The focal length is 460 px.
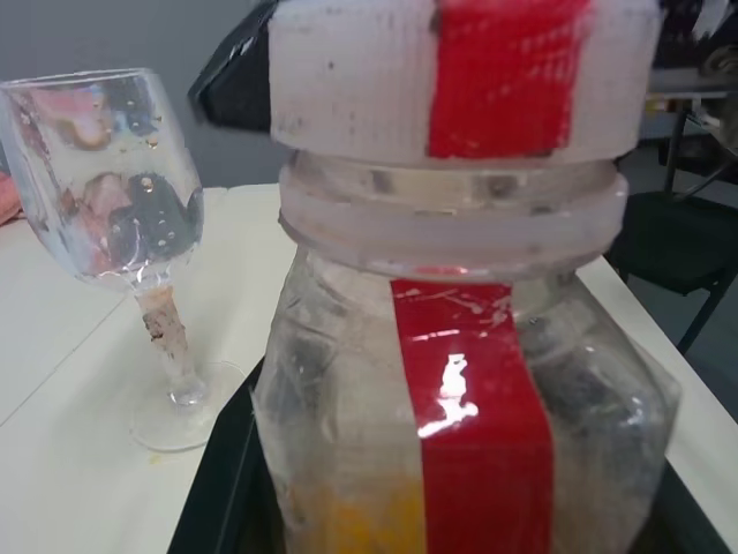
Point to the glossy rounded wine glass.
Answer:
(121,218)

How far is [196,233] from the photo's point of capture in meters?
0.21

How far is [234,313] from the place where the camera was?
349 millimetres

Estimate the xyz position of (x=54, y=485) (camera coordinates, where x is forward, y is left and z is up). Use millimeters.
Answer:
(225, 157, -103)

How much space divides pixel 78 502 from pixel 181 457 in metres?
0.05

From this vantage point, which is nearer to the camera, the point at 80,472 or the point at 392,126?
the point at 392,126

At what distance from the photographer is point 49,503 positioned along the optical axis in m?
0.22

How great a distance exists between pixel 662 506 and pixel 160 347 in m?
0.23

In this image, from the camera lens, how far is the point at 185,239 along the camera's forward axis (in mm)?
206

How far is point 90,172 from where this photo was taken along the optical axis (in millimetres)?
174

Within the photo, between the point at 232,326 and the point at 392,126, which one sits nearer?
the point at 392,126

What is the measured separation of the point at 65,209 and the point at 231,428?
0.524ft

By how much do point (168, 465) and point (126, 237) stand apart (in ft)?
0.40

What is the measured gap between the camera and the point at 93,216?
0.18 metres

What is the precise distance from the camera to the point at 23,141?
0.17 m

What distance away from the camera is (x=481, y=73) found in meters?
0.05

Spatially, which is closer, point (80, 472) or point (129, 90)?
point (129, 90)

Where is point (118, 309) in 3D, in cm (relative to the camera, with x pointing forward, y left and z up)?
(36.4, 20.1, -2.4)
